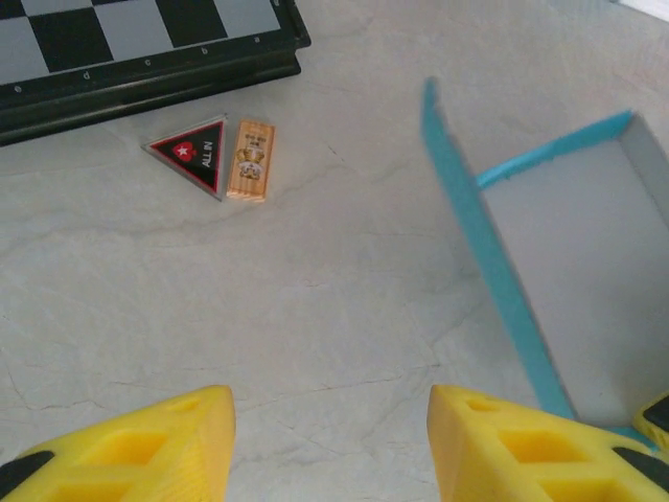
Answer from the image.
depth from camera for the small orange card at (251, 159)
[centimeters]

~31.3cm

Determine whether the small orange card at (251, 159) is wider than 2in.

Nope

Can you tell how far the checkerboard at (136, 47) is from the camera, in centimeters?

~27.6cm

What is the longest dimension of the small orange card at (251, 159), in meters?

~0.062m

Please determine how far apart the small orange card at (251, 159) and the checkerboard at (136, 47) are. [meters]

~0.106m

